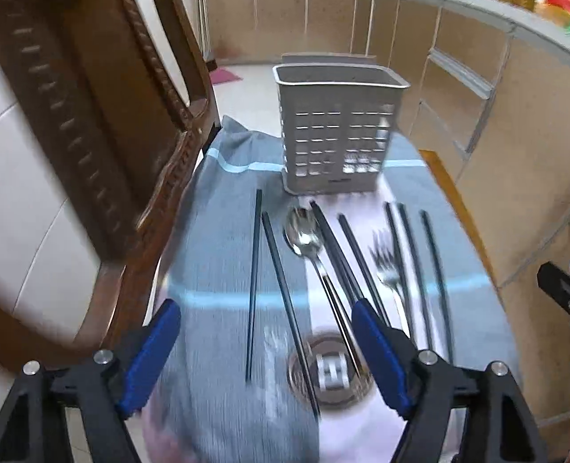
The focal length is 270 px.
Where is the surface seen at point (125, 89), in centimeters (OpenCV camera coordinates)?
(-12.6, -11.6, 17.1)

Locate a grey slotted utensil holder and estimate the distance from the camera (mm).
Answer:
[337, 132], 290 mm

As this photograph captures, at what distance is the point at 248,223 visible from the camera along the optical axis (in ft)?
1.063

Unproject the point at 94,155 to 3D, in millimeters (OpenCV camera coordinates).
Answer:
(-123, -50, 142)

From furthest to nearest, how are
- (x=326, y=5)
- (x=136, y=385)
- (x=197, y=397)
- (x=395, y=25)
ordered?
(x=326, y=5), (x=395, y=25), (x=197, y=397), (x=136, y=385)

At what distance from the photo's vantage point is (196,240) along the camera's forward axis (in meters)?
0.302

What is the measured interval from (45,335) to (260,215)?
0.269 m

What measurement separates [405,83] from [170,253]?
0.320m

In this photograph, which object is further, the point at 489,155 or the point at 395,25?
the point at 395,25

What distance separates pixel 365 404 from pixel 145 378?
0.655ft

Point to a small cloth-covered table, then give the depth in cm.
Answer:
(223,282), 27.3 cm

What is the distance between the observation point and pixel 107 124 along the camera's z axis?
0.503 feet

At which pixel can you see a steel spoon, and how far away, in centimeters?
(303, 231), 29.9 centimeters

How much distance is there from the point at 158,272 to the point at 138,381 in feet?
0.646

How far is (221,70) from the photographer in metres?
1.757

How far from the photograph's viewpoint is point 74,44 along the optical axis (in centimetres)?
10.5

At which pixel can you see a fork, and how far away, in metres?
[388, 267], 0.285 metres

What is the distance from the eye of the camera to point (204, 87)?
0.331 m

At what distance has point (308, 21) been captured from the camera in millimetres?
1612

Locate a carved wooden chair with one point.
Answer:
[69,132]

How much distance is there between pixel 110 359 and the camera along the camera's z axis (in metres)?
0.062

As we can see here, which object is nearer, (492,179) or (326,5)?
(492,179)
